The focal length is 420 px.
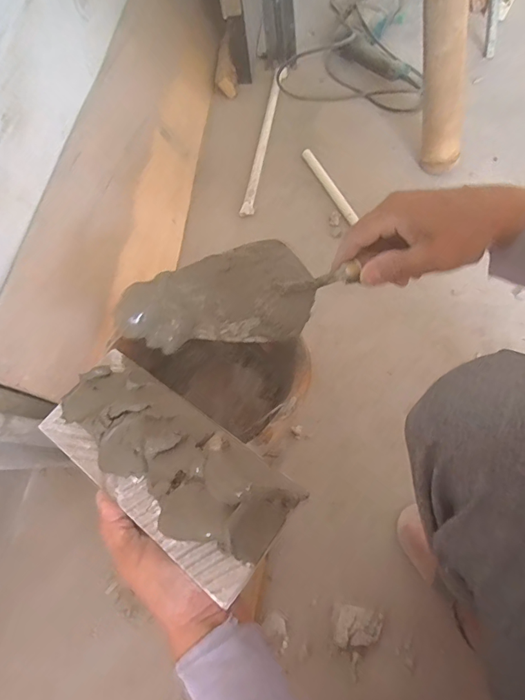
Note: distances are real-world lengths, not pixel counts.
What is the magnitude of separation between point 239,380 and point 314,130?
0.619 m

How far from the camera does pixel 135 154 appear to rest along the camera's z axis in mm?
755

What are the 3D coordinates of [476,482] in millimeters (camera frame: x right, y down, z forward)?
(115, 71, 227)

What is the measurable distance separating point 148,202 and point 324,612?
687 mm

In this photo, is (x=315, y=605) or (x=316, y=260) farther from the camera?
(x=316, y=260)

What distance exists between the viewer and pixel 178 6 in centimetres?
90.6

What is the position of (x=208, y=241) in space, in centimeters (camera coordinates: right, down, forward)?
(-10.3, -20.6, 79.9)

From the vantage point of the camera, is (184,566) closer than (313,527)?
Yes

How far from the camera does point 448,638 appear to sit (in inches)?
19.93

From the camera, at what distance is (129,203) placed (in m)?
0.705

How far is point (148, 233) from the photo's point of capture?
28.33 inches

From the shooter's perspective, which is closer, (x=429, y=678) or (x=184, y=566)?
(x=184, y=566)

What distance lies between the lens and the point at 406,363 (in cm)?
69.2

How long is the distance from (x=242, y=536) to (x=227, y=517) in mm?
17

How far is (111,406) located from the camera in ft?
1.127

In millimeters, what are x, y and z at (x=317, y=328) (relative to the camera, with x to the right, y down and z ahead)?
(89, -35, 681)

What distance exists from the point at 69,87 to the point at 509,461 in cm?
74.2

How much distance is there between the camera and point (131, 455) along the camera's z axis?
32.3 cm

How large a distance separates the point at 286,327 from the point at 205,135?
695mm

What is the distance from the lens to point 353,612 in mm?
510

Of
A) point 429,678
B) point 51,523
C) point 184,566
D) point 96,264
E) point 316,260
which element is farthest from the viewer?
point 316,260

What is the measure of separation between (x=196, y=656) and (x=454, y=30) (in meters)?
0.873

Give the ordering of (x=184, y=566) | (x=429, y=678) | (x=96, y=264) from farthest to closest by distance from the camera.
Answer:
1. (x=96, y=264)
2. (x=429, y=678)
3. (x=184, y=566)
